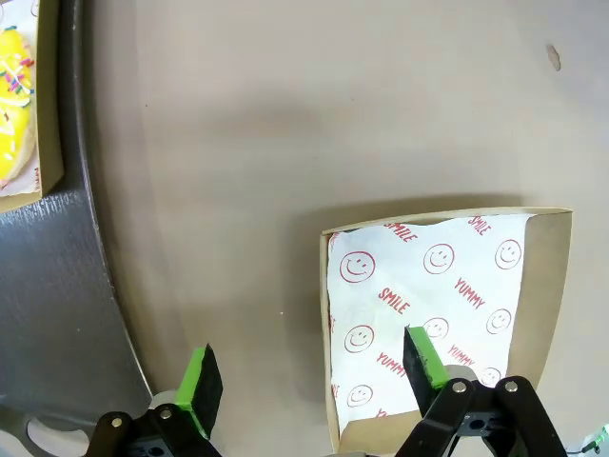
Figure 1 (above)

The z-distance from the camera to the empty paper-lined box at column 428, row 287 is 0.179 meters.
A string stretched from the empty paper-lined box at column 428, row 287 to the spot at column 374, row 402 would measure 0.083 meters.
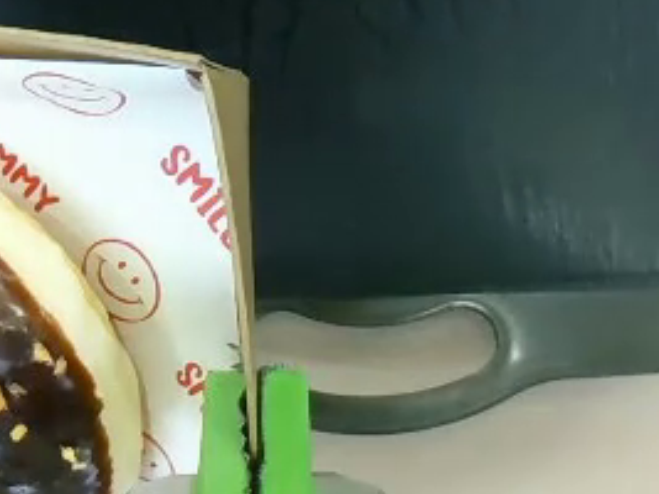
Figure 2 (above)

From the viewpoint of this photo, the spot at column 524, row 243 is 0.295 meters away.
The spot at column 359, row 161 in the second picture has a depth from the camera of 0.282 meters.
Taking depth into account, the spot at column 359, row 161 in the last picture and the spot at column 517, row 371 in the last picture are 0.087 meters apart.
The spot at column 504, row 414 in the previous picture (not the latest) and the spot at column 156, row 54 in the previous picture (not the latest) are 0.208 meters apart.
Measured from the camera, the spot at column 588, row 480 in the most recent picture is 0.357 meters away.
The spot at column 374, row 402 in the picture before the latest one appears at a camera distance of 0.198 meters.
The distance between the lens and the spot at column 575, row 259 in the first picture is 0.175 meters.
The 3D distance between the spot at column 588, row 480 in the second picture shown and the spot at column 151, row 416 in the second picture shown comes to 0.246 meters.
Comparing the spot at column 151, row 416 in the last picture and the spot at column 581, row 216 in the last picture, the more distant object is the spot at column 581, row 216 in the last picture.
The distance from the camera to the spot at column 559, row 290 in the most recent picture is 0.303 meters.
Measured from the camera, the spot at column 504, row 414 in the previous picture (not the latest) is 0.080 meters away.
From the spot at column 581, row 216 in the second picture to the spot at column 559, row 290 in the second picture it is 0.029 meters.
